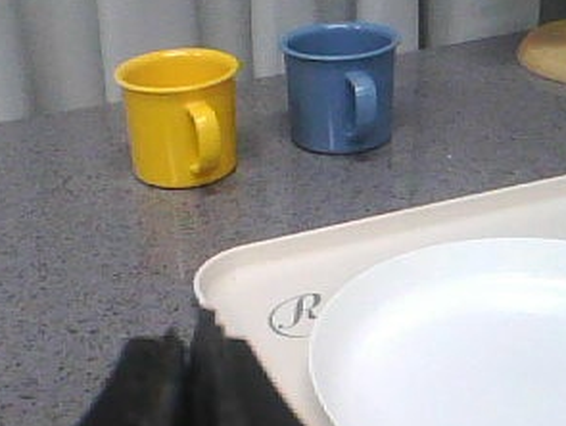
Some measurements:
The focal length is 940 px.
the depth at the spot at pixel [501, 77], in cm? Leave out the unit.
73.5
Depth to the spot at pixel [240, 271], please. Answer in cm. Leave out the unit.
47.9
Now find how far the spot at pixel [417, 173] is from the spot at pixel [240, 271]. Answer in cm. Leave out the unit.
15.9
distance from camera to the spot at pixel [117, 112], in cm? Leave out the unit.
71.0
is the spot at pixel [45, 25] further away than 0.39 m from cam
Yep.
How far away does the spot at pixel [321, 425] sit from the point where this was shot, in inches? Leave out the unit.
14.7
